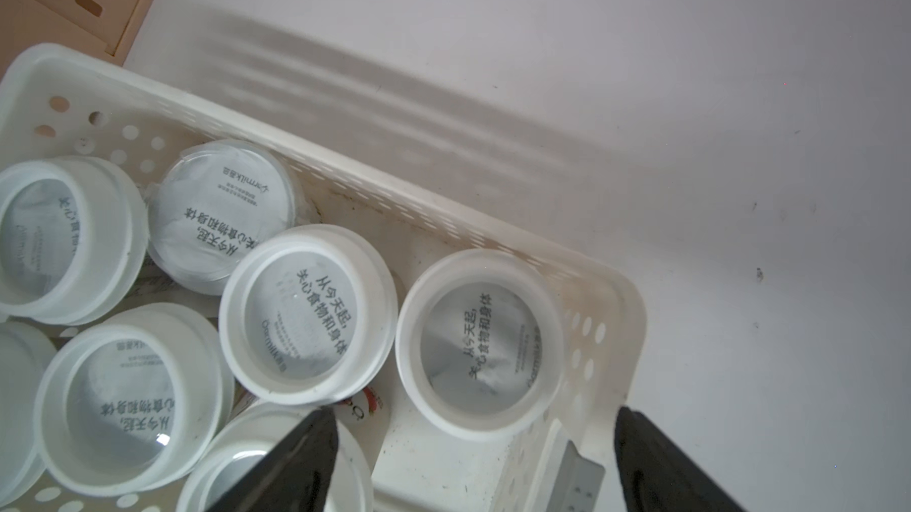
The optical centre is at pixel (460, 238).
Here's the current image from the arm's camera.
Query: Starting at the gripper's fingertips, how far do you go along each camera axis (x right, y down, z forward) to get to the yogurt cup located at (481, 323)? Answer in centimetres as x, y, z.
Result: (0.4, -1.7, 4.6)
